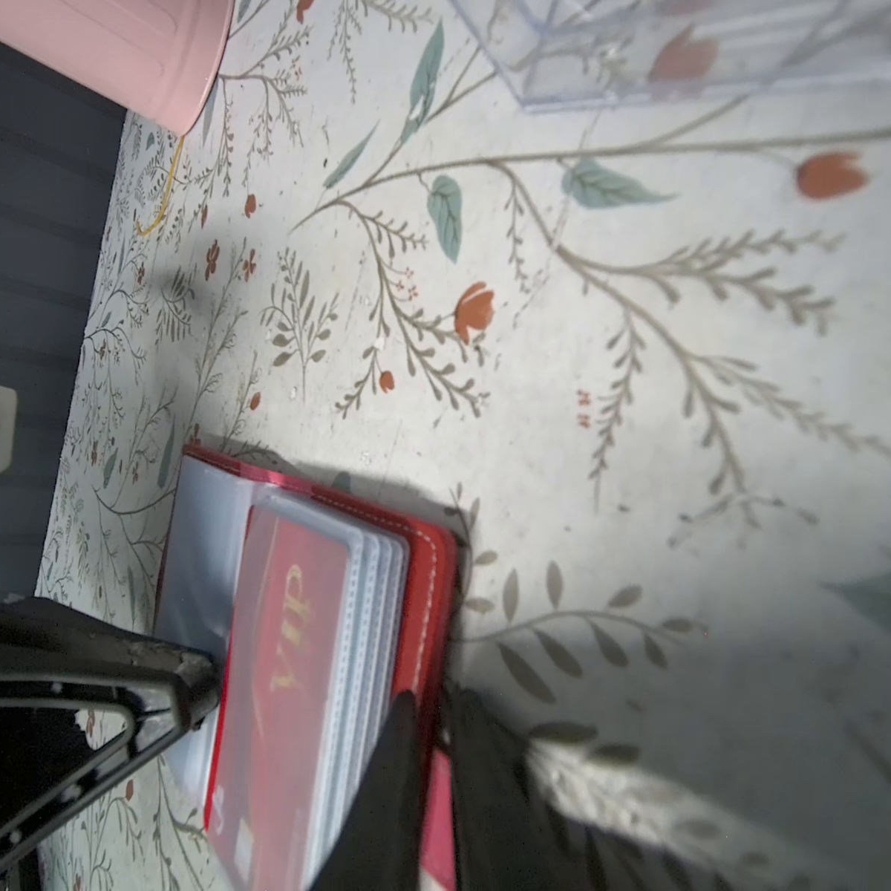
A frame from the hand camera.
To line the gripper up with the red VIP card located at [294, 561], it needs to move 3.4 cm left.
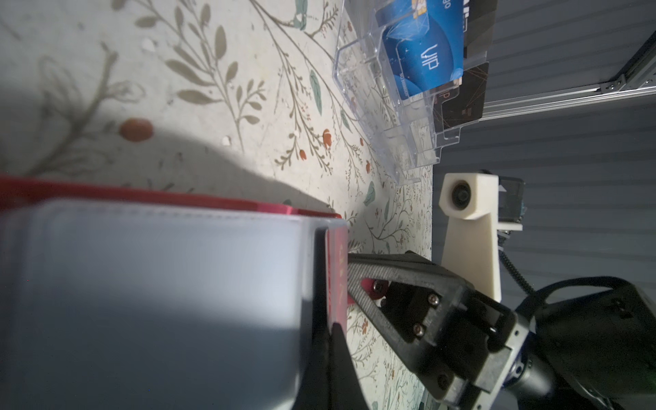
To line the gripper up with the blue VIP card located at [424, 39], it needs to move 7.3 cm right.
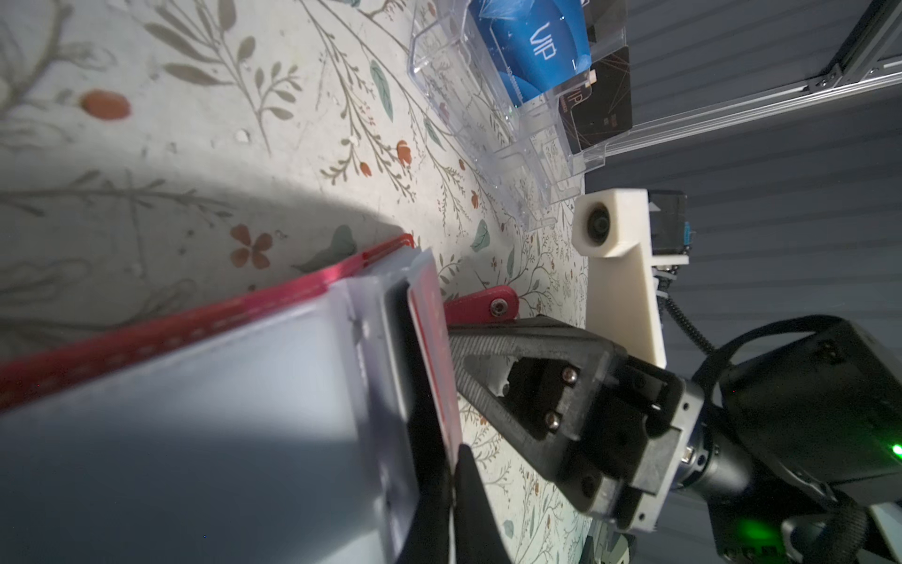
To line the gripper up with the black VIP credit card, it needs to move 11.9 cm right.
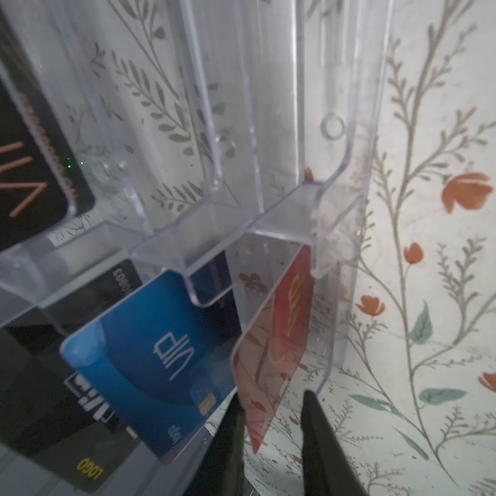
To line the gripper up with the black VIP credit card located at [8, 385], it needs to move 7.0 cm left.
